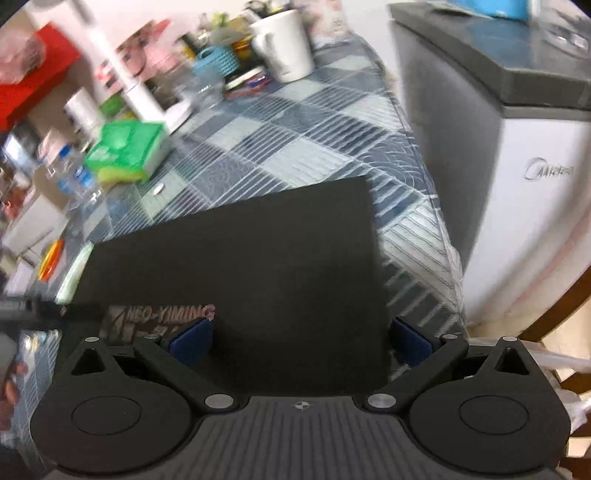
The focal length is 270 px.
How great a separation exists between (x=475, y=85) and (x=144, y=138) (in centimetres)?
48.0

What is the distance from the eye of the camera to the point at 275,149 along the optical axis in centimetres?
30.3

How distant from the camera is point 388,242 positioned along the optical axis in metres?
0.19

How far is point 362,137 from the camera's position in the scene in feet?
0.87

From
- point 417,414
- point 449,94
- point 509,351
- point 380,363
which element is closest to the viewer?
point 417,414

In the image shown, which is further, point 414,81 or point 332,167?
point 414,81

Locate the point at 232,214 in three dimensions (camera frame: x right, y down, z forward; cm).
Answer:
(-5.2, -3.0, 20.0)

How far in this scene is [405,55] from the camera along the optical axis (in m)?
0.52

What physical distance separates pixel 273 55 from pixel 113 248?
14.65 inches

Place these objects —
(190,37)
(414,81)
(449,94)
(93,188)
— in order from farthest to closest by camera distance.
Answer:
(414,81)
(93,188)
(190,37)
(449,94)

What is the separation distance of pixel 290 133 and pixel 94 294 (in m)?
0.29

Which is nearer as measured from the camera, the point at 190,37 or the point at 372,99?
the point at 372,99

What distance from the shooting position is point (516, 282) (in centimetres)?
50.6

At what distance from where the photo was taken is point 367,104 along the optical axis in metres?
0.30

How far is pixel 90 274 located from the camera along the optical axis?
0.794 ft

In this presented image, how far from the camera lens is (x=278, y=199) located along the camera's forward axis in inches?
7.55

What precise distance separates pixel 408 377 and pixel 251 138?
1.134 ft

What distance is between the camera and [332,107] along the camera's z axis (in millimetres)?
319

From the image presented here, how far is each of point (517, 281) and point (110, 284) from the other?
29.06 inches

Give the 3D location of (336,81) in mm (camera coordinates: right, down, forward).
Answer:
(52, -266, 364)

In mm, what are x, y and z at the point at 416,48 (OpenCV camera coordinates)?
(233, -419, 411)

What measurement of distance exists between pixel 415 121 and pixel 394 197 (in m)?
0.59
